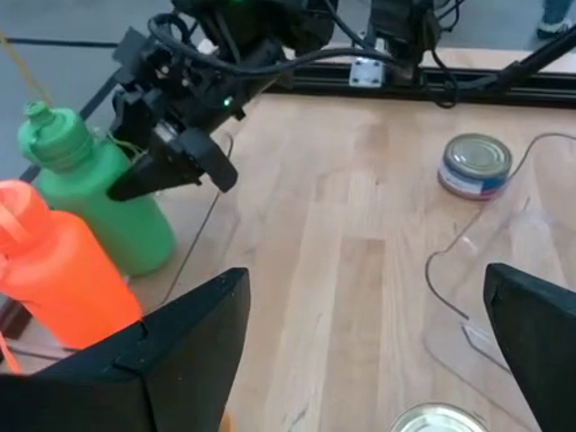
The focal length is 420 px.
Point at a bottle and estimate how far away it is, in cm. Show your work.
Position in the image: (46, 264)
Opposite edges: (18, 301), (77, 218)
Apparent size = √((77 − 18)² + (301 − 218)²) = 102 px
Actual size ≈ 7.0 cm
Distance = focal length × actual size ÷ apparent size = 420 × 7.0 ÷ 102 = 28.8 cm
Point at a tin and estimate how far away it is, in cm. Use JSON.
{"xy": [434, 418], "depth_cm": 31.1}
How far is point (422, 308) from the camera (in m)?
0.42
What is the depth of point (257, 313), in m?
0.42
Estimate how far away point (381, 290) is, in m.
0.43
